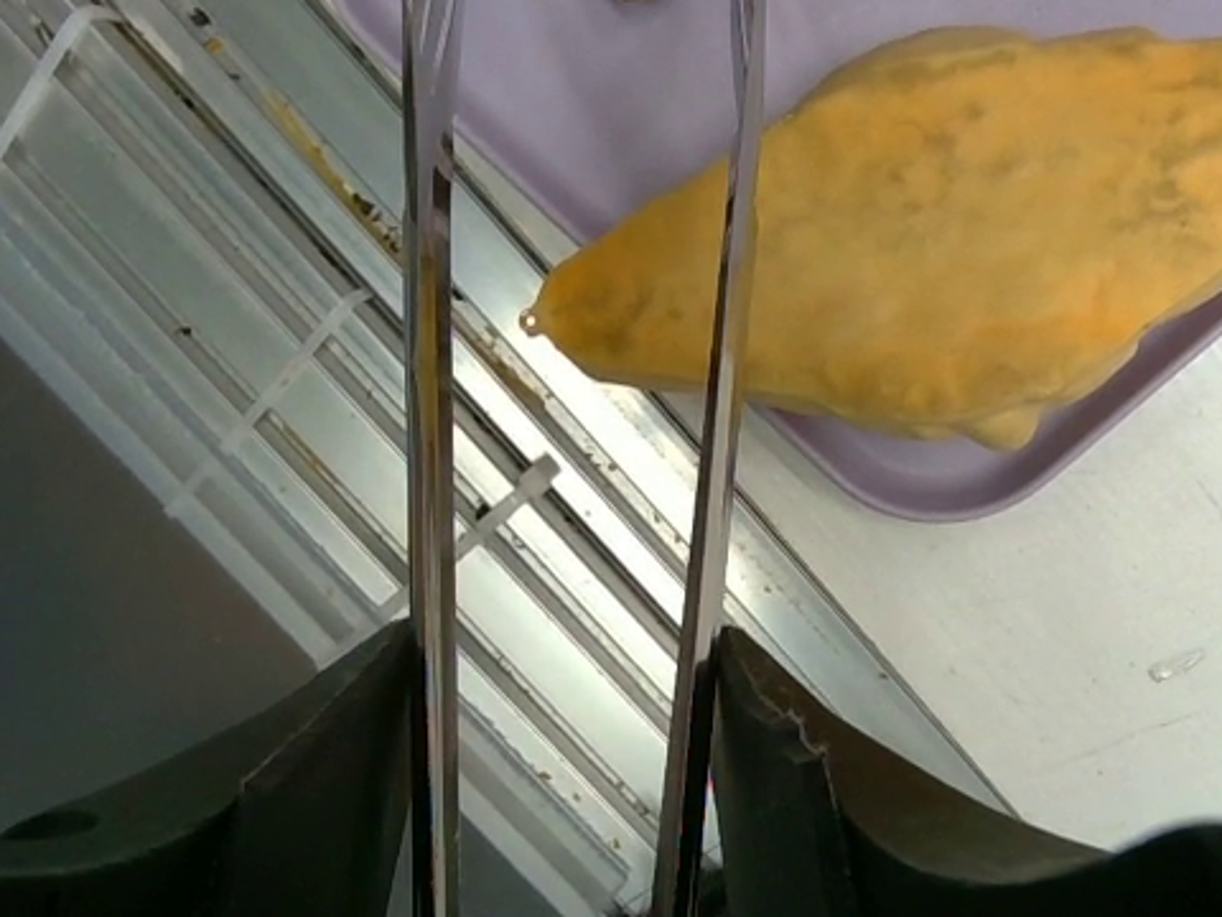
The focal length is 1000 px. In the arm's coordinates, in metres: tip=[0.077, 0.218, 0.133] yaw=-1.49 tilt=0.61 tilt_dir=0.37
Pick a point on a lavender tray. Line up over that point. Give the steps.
Lavender tray: pixel (596, 100)
Where the gripper would land: (679, 458)
Error right in the picture ~ -0.020 m
Error up in the picture ~ 0.088 m
Picture right, in the arm's axes = (cos(yaw), sin(yaw)) = (cos(-1.49), sin(-1.49)) = (0.081, -0.997)
Picture up, in the arm's axes = (-sin(yaw), cos(yaw)) = (0.997, 0.081)
Move = error right * picture right + error up * picture up = -0.020 * (0.081, -0.997) + 0.088 * (0.997, 0.081) = (0.086, 0.027) m
Target = tip + move = (0.077, 0.218) + (0.086, 0.027) = (0.163, 0.245) m
Distance to move = sqrt(0.086**2 + 0.027**2) = 0.090 m
Already lined up (within 0.02 m)? 0.090 >= 0.02, so no
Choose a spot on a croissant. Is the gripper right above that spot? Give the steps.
Croissant: pixel (994, 205)
Where the gripper would land: (679, 458)
Error right in the picture ~ 0.065 m
Error up in the picture ~ 0.064 m
Picture right, in the arm's axes = (cos(yaw), sin(yaw)) = (cos(-1.49), sin(-1.49)) = (0.081, -0.997)
Picture up, in the arm's axes = (-sin(yaw), cos(yaw)) = (0.997, 0.081)
Move = error right * picture right + error up * picture up = 0.065 * (0.081, -0.997) + 0.064 * (0.997, 0.081) = (0.069, -0.060) m
Target = tip + move = (0.077, 0.218) + (0.069, -0.060) = (0.146, 0.158) m
Distance to move = sqrt(0.069**2 + (-0.060)**2) = 0.091 m
Lined up (within 0.02 m)? 0.091 >= 0.02, so no
